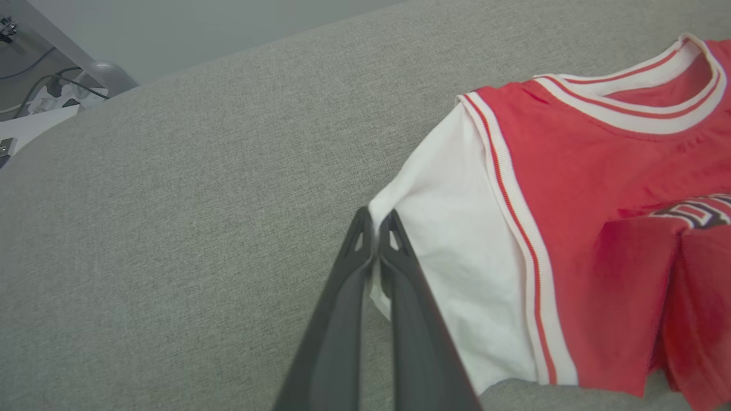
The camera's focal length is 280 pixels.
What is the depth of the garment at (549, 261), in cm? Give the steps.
Real span ≈ 19.8 cm
Edges: (549, 75), (549, 383)
Apparent span = 383 - 75 = 308 px
Depth = focal length × real span / apparent span = 280 × 19.8 / 308 = 18.0 cm
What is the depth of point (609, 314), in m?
0.139
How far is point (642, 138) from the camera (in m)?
0.177
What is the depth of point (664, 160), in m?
0.171
